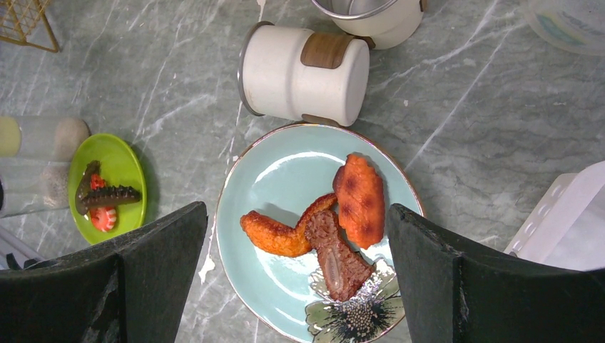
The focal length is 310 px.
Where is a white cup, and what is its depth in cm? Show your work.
Position in the image: (303, 71)
Edges: (296, 120), (308, 29)
Size in pixels = √((308 - 296)² + (120 - 29)²) = 92 px
True size ≈ 6.8 cm
Distance from the camera = focal length × true size / size in pixels = 310 × 6.8 / 92 = 22.9 cm
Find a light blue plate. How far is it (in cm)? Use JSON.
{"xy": [282, 173], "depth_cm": 29.3}
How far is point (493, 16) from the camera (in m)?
0.23
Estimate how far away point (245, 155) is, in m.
0.29
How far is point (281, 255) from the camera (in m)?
0.28
